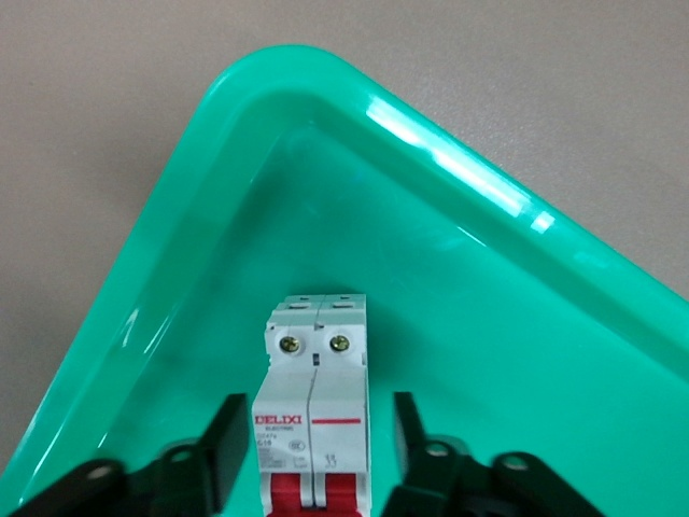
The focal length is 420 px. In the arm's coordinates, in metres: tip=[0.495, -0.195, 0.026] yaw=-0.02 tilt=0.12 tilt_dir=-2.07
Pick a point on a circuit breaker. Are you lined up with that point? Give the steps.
Circuit breaker: pixel (314, 414)
Going straight down, the gripper lands at: (319, 411)
Gap right in the picture: about 0.002 m
Gap up in the picture: about 0.018 m
Picture right, in the arm's axes = (cos(yaw), sin(yaw)) = (cos(-0.02), sin(-0.02)) = (1.000, -0.020)
Picture up, in the arm's axes = (-sin(yaw), cos(yaw)) = (0.020, 1.000)
Move = gap right * picture right + gap up * picture up = 0.002 * (1.000, -0.020) + 0.018 * (0.020, 1.000) = (0.002, 0.018) m
Target = tip + move = (0.495, -0.195) + (0.002, 0.018) = (0.497, -0.177) m
Distance to move = sqrt(0.002^2 + 0.018^2) = 0.018 m
Lined up (within 0.02 m)? 0.018 < 0.02, so yes
